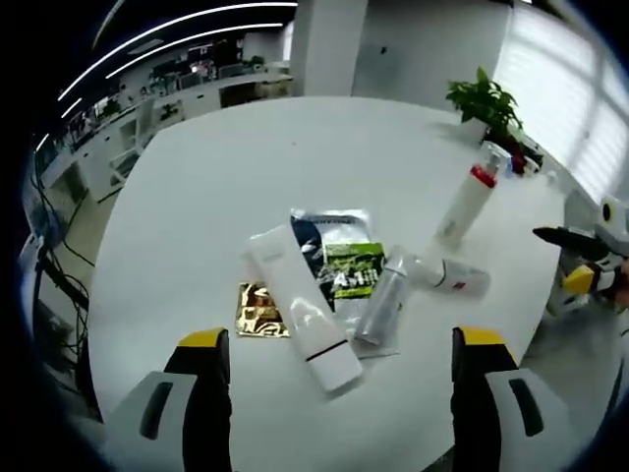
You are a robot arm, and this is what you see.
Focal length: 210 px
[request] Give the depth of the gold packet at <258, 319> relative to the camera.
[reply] 19.4 centimeters
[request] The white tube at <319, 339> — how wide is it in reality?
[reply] 4.4 centimeters
